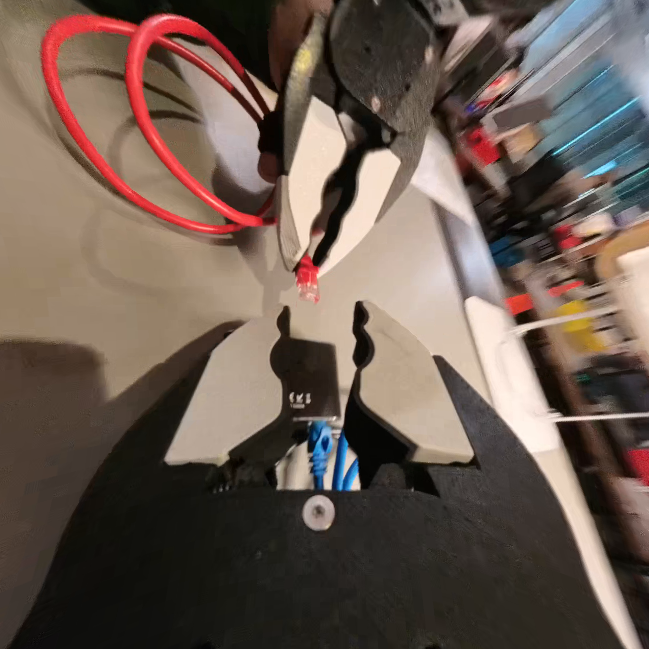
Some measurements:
* **the surface at x=524, y=95 distance from lens:** 4997 mm
* **z offset the surface at x=514, y=360 from the surface at x=229, y=114:** 177 mm
* **camera proximity the surface at x=42, y=245 vs the surface at x=565, y=476:** the surface at x=42, y=245
* **the surface at x=42, y=245 / the surface at x=524, y=95 distance:** 7452 mm
